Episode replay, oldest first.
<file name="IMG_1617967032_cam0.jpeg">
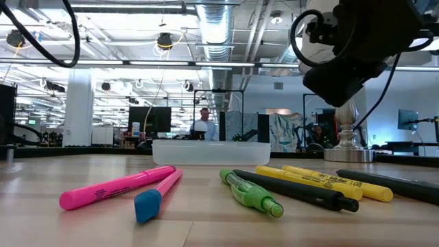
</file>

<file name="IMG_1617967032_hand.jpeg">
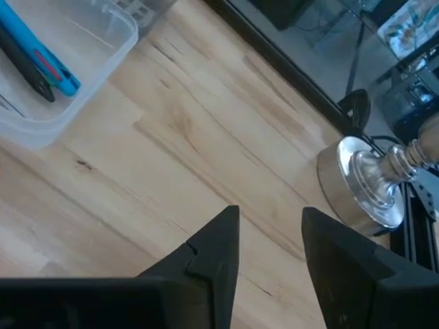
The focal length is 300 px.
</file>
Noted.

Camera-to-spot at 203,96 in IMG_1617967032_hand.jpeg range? Depth: 12.3 in.
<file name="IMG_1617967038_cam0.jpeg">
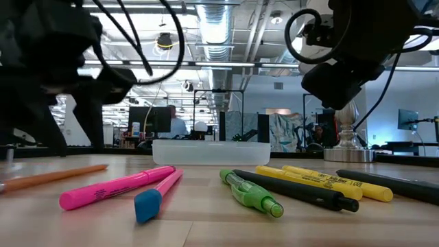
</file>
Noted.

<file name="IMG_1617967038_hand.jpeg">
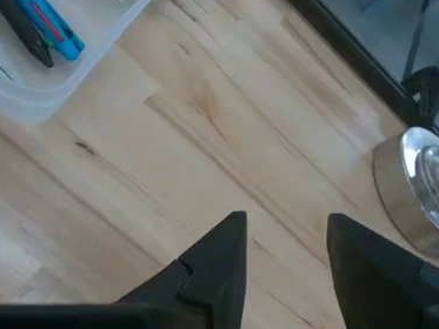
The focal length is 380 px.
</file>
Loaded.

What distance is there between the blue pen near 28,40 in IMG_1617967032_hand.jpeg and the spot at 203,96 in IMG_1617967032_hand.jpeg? About 5.9 in, straight-line.
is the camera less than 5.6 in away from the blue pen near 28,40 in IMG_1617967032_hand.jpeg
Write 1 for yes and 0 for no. 0
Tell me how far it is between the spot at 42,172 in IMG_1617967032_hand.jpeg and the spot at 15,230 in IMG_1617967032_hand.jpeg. Best guess: 1.5 in.
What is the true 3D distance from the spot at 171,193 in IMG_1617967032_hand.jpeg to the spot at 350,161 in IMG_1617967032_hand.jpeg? Roughly 8.8 in in a straight line.
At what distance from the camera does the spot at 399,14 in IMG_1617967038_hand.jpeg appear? 121.9 in from the camera.
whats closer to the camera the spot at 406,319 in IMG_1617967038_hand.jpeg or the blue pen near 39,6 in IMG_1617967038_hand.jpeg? The spot at 406,319 in IMG_1617967038_hand.jpeg, I think.
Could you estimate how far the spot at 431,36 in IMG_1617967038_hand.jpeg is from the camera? About 127.3 in.
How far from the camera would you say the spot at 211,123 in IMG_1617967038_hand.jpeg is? The spot at 211,123 in IMG_1617967038_hand.jpeg sits about 10.6 in away.
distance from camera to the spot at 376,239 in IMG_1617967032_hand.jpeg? 13.7 in.
